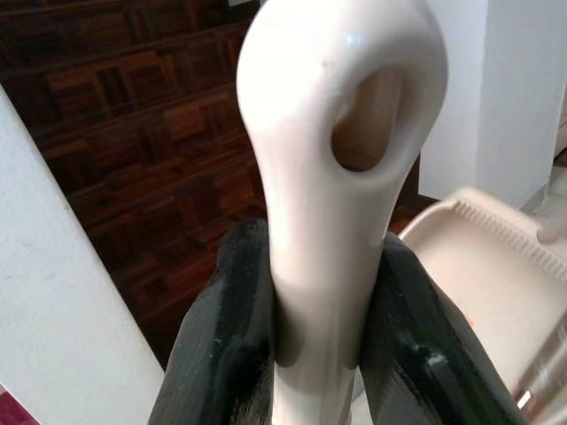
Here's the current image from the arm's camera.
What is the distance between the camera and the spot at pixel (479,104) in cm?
88.4 cm from the camera.
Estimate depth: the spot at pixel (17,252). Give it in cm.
It's 37.3 cm away.
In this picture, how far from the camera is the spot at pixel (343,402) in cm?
The spot at pixel (343,402) sits about 8.9 cm away.
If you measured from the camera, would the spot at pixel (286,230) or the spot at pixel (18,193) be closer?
Going with the spot at pixel (286,230).
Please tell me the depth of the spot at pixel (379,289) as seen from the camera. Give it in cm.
Estimated at 6.8 cm.
